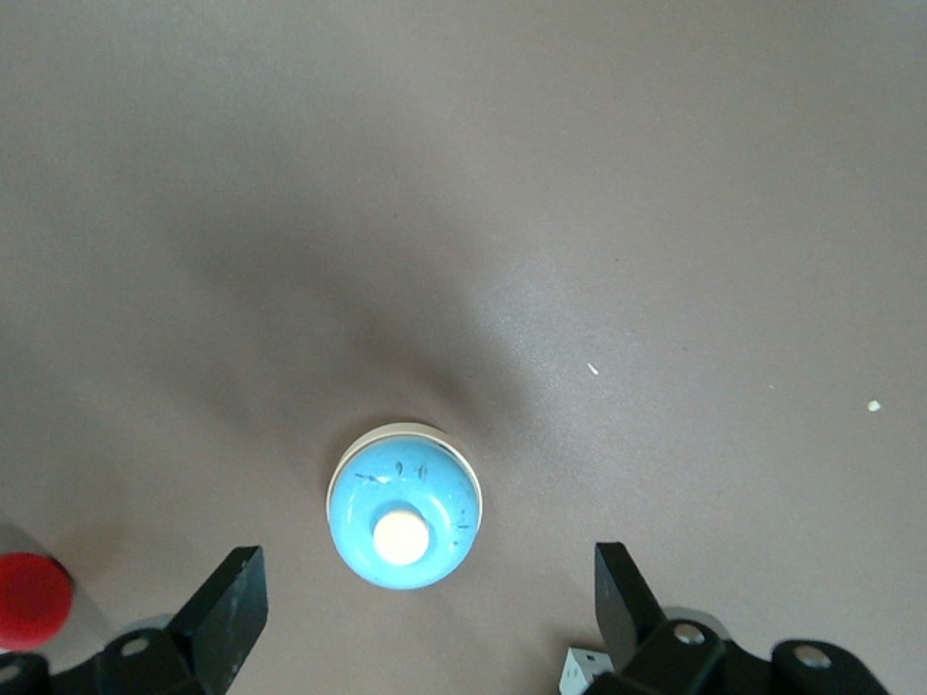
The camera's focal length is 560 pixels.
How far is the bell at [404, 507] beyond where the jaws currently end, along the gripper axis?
0.037 m
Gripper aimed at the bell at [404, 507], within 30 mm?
Yep
